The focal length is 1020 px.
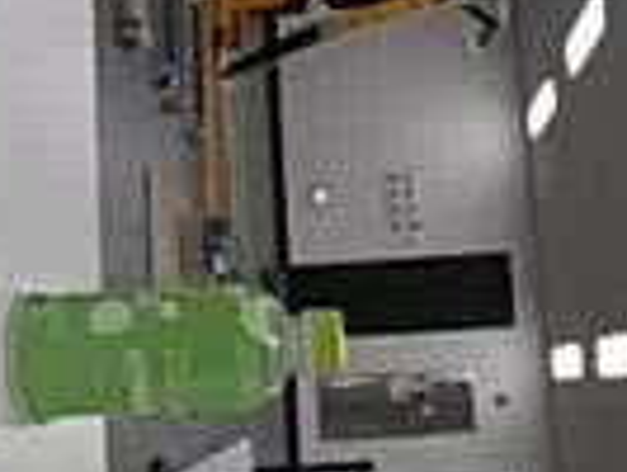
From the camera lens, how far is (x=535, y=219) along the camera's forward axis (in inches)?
329.32

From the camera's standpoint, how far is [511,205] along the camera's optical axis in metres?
8.291

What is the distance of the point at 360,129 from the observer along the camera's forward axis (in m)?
8.407

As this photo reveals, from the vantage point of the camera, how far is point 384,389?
8.355 meters

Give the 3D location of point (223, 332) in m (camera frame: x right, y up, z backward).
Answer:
(-0.040, -0.043, -0.451)

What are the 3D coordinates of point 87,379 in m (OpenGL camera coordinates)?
(-0.102, -0.065, -0.453)

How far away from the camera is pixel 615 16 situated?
20.627 feet

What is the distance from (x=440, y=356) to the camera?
835.2 centimetres

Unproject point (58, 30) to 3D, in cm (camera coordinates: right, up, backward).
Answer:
(-14.5, 11.7, -57.1)

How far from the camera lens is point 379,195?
8.351 m

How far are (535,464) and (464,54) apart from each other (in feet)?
11.002

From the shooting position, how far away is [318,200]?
8379mm

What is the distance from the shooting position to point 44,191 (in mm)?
527
